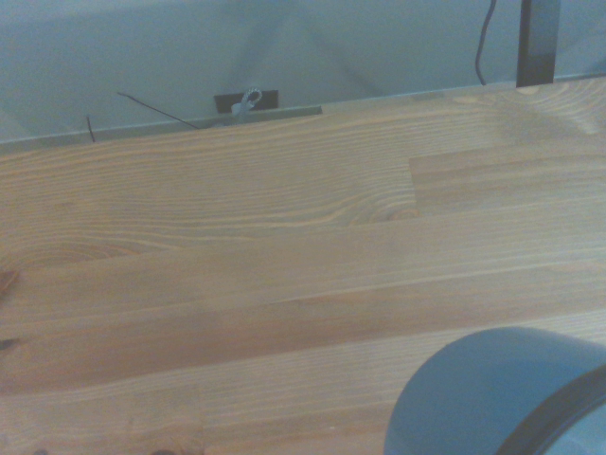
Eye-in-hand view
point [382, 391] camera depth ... 38.2 cm.
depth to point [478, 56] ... 89.6 cm.
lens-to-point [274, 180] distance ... 41.0 cm.
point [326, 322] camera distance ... 39.1 cm.
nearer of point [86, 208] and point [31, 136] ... Point [86, 208].
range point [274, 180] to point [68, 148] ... 14.9 cm.
